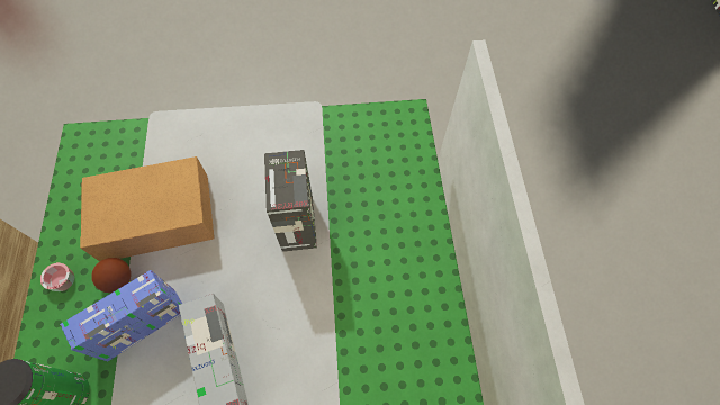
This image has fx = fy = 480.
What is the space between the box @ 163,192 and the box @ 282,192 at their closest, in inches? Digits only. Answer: 4.0
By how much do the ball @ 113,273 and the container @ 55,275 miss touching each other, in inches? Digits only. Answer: 1.5
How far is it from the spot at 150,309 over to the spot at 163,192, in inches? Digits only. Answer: 6.8
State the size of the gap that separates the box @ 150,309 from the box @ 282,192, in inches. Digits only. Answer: 6.2
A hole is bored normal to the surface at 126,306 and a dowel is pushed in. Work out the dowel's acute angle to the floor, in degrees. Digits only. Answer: 89
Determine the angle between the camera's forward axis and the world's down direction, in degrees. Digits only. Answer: 26
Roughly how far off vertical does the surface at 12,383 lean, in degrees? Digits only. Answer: 90
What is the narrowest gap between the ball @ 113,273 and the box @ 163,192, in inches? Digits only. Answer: 0.3
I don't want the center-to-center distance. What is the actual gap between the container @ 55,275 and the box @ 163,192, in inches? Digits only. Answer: 1.5
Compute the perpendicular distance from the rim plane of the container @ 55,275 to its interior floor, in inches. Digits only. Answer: 0.6
